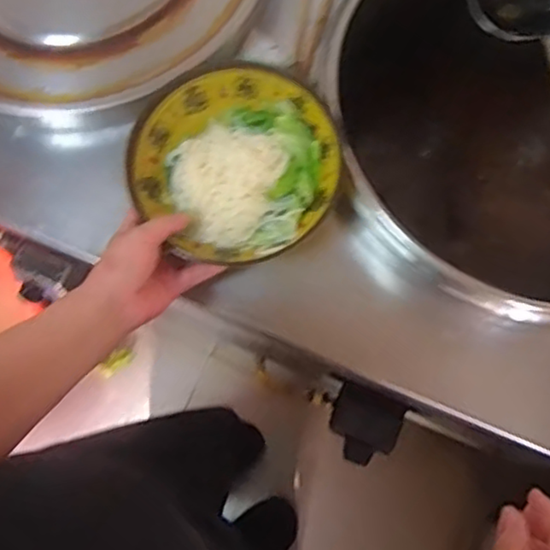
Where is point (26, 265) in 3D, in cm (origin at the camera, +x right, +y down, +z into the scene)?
(-39.5, -1.8, 106.2)

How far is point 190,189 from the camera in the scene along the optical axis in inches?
26.29

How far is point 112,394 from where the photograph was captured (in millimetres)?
1469

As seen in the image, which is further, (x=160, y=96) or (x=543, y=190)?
(x=543, y=190)

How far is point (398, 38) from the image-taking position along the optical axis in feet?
2.618

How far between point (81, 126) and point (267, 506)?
0.982m

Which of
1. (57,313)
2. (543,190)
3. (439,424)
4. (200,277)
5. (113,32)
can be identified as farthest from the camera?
(439,424)

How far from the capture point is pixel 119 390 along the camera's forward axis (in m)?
1.474

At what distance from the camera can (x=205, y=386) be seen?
1507 millimetres

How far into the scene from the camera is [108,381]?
1465mm

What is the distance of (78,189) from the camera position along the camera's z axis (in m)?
0.774

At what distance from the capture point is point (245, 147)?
0.659m

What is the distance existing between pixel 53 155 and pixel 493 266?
665 millimetres

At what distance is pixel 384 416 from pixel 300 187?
0.629 m

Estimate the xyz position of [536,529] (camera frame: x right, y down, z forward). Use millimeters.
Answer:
(177, 170, 482)

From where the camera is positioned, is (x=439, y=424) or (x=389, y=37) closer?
(x=389, y=37)

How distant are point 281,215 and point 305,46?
244mm

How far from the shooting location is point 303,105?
673mm

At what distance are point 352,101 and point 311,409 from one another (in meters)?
0.827

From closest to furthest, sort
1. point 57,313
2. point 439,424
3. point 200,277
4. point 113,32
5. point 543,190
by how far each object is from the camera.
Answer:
point 57,313 < point 200,277 < point 113,32 < point 543,190 < point 439,424

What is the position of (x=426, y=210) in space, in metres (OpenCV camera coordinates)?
(0.223, -0.097, 0.980)

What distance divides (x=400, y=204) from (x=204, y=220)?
40.4 cm

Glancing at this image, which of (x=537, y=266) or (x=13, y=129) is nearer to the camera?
(x=13, y=129)
